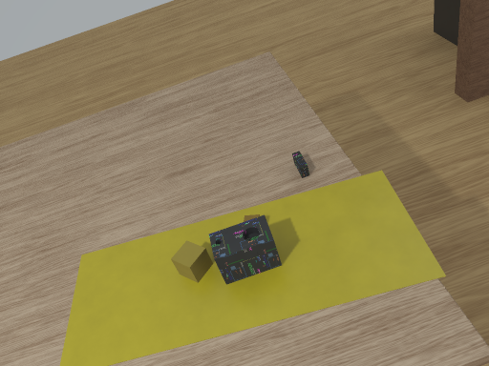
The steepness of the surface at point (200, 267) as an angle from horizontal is 90°.
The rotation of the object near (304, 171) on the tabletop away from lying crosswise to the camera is 77°.
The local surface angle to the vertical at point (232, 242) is 90°.
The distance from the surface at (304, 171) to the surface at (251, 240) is 26.2 cm.
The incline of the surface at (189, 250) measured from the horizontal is 0°.
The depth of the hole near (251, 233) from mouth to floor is 1.7 cm.
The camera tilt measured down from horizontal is 40°.
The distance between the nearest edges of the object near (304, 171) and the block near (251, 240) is 18.6 cm.
